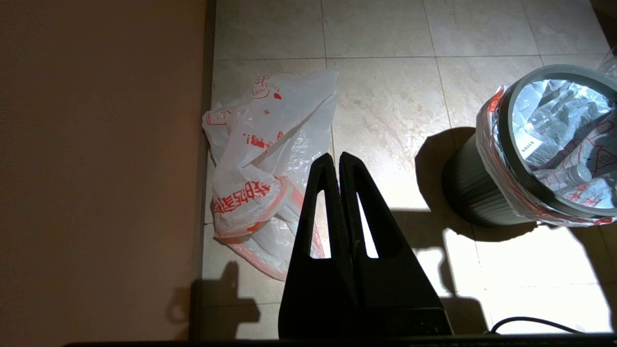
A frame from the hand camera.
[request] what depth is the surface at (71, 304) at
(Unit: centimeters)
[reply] around 28.8 centimeters
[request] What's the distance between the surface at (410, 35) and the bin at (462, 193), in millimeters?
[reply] around 550 millimeters
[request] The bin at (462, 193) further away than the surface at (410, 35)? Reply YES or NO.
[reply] NO
